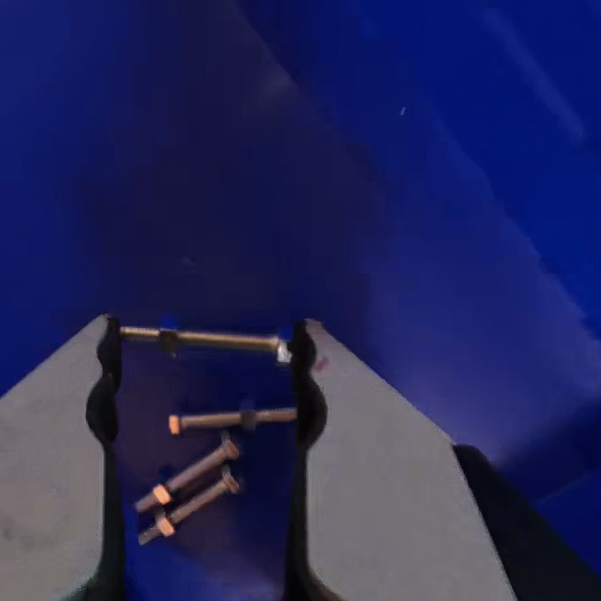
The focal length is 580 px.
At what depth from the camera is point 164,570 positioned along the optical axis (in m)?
0.201

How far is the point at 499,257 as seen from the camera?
0.647 feet

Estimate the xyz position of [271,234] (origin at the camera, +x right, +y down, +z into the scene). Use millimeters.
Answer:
(-12, -21, 199)

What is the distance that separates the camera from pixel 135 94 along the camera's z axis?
0.199 meters

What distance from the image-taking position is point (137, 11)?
198 millimetres

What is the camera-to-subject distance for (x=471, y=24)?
0.153m

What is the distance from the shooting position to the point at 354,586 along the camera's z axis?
0.069 metres

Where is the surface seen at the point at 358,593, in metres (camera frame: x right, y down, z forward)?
(0.007, 0.035, 0.068)

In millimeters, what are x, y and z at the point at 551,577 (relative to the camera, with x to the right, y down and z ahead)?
(30, 35, 74)

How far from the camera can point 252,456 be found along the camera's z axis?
200 mm

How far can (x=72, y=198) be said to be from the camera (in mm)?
200

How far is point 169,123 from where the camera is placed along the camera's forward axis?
199 millimetres
